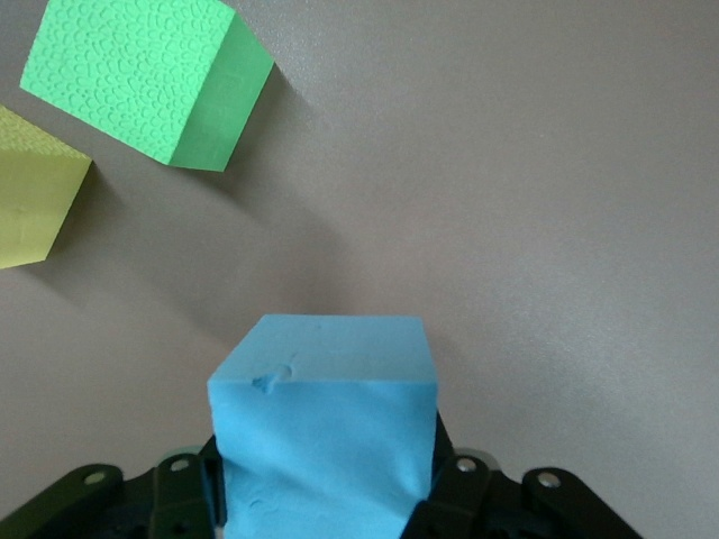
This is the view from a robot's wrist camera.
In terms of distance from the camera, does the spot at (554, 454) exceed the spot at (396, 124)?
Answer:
Yes
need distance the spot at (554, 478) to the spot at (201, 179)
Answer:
Roughly 200 millimetres
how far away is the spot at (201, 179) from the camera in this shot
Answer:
Roughly 222 millimetres
